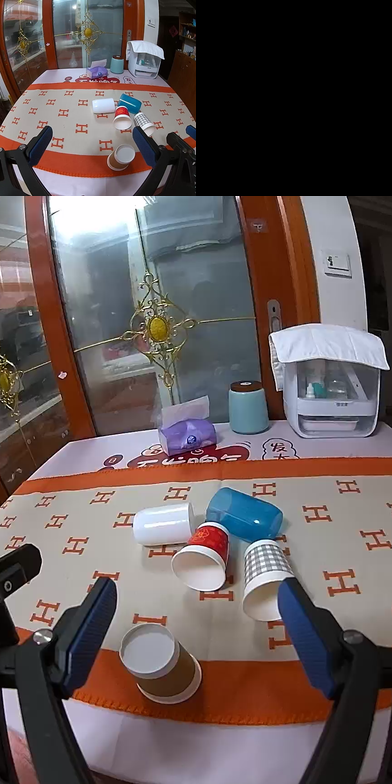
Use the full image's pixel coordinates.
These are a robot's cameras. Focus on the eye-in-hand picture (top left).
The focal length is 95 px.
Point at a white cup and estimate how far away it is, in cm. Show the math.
Position in the image: (103, 105)
Endpoints: (92, 106), (115, 105)
Size in pixels = √((115 - 92)² + (106 - 105)²) = 23 px
True size ≈ 9.3 cm
Depth = focal length × true size / size in pixels = 95 × 9.3 / 23 = 38.4 cm
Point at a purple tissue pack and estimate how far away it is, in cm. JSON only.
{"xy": [96, 71], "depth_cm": 64.4}
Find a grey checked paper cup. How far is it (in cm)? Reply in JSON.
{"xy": [144, 123], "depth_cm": 29.1}
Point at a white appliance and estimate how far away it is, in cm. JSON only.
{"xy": [144, 61], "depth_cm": 61.1}
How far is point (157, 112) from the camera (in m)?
0.408
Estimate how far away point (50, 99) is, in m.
0.493
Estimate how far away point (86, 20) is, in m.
0.574
